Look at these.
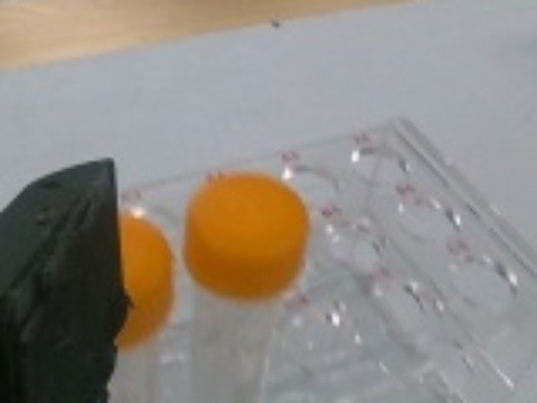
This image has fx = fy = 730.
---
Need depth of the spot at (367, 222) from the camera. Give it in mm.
197
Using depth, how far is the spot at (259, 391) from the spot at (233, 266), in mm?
47
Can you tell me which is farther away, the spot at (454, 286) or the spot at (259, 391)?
spot at (454, 286)
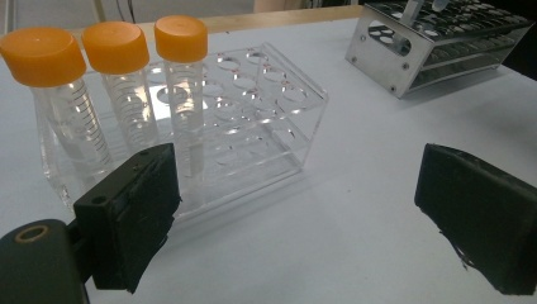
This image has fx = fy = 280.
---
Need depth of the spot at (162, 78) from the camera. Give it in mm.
170
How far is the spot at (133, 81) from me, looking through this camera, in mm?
107
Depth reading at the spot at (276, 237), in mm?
185
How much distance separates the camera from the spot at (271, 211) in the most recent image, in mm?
198
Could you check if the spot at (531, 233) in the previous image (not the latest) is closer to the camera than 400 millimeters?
yep
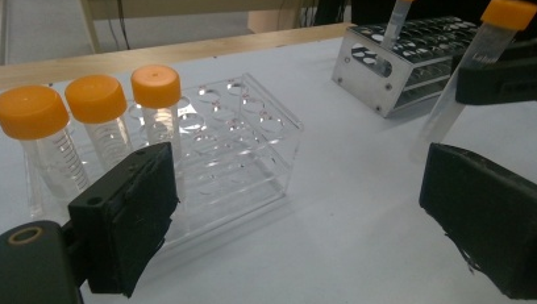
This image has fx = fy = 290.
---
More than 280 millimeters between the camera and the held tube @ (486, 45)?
nope
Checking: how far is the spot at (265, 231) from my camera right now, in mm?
214
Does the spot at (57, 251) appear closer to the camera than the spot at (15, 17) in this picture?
yep
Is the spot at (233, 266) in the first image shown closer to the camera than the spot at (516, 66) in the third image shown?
yep
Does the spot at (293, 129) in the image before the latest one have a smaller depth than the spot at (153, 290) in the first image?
nope
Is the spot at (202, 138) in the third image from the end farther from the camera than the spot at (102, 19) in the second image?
nope
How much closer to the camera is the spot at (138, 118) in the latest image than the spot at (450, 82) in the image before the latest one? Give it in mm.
198
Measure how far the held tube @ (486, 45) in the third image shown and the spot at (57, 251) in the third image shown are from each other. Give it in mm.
201
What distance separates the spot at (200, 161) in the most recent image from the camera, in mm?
167
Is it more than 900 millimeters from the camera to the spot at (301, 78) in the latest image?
nope
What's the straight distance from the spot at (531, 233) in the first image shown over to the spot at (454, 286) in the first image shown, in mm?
136
